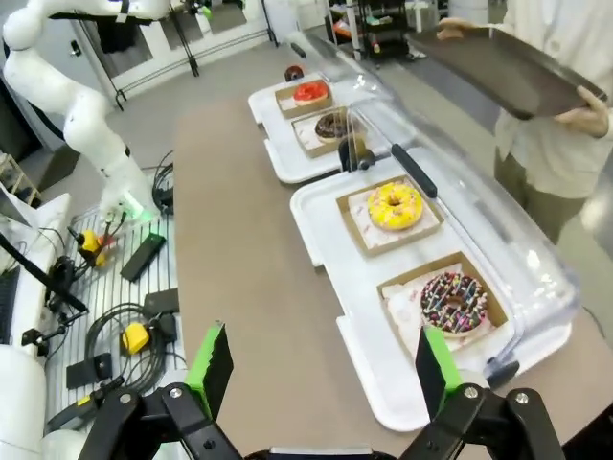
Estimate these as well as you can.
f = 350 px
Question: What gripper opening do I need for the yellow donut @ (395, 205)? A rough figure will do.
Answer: 9 centimetres

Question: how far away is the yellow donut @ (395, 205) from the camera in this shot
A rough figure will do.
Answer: 58 centimetres

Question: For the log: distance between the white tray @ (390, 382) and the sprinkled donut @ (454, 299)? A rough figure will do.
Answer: 14 centimetres

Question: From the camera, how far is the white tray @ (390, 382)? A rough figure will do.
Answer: 42 centimetres

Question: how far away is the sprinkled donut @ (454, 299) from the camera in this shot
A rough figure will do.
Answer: 43 centimetres

